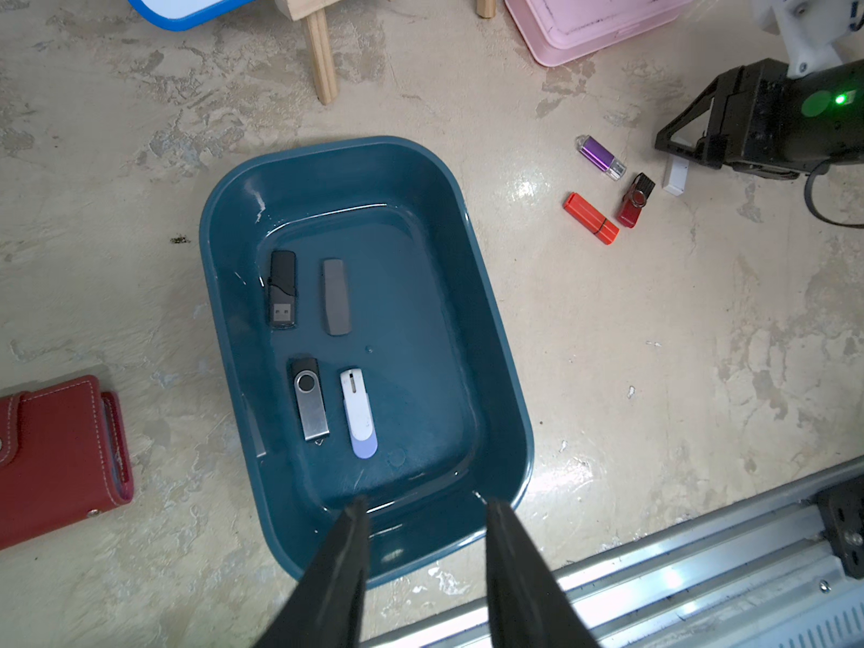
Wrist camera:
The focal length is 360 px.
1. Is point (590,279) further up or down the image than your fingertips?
Up.
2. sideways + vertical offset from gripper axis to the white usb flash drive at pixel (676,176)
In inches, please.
Right by 9.8in and up by 1.6in.
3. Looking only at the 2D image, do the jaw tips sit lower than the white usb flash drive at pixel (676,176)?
Yes.
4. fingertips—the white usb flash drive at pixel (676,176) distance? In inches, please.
Around 16.2in.
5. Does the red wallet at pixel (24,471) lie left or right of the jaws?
Left.
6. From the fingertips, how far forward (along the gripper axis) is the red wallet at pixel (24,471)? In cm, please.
Around 8.7cm.
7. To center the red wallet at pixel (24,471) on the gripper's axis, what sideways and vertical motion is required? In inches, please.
Left by 9.4in and down by 3.3in.
